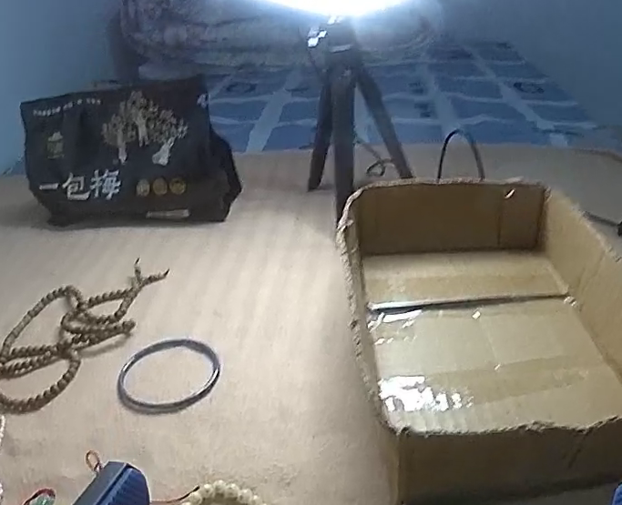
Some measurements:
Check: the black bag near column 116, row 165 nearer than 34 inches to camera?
yep
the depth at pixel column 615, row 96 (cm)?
163.3 centimeters
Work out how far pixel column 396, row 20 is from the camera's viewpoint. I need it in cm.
117.0 centimeters
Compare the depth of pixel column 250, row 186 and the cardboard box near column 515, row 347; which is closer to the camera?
the cardboard box near column 515, row 347
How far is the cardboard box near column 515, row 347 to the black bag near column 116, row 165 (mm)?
421 millimeters
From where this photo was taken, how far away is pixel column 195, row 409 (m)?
0.329 meters
